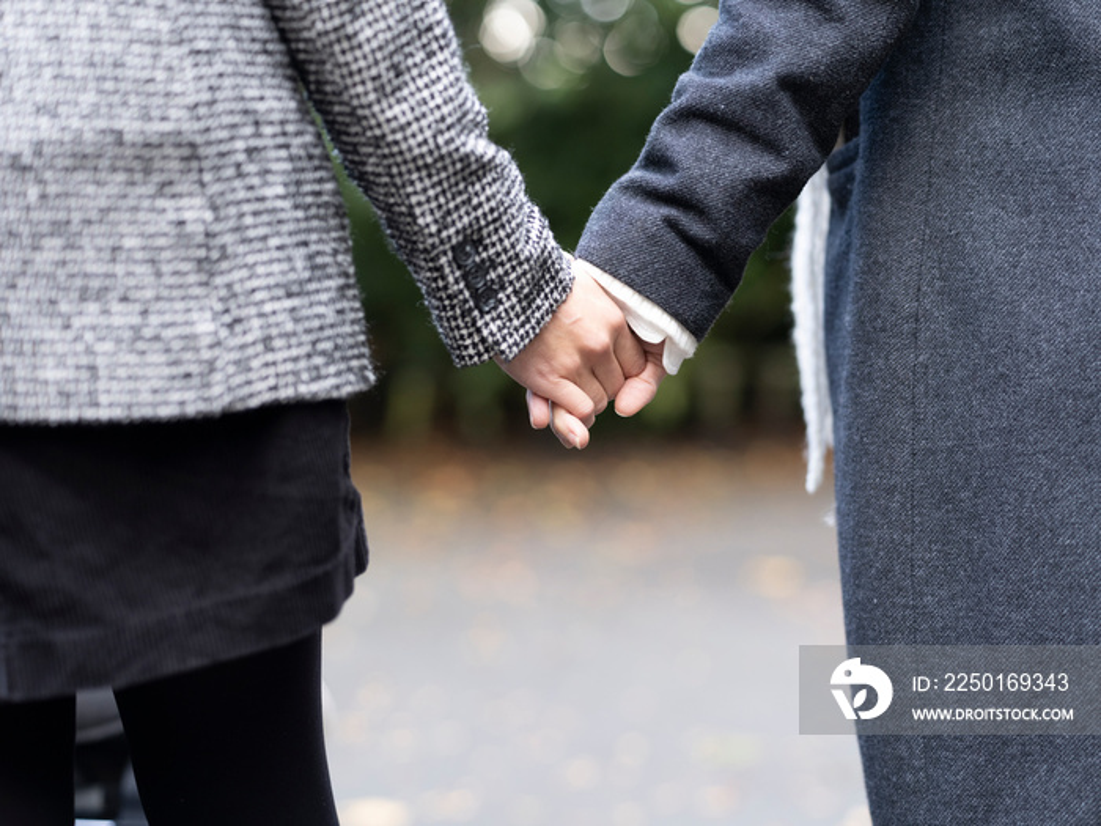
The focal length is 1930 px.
- What's the length of the vector from the white shirt cuff near (645, 318) to pixel (953, 490)? Use m.
- ~0.3 m
- whats closer to the camera pixel (156, 70) or pixel (1051, 101)
- Pixel (156, 70)
- Report the depth value at the white shirt cuff near (645, 318). Use m.
- ~1.5 m
- If you measured straight from pixel (156, 70) to pixel (765, 114) with a ruler, what would you get? Use m.
- ~0.5 m
- Is the separation between pixel (765, 114) and the camera under 0.6 m? Return a boolean.
- False
- How far is pixel (953, 490) from me, looking through this camera? Use m.
- ~1.4 m
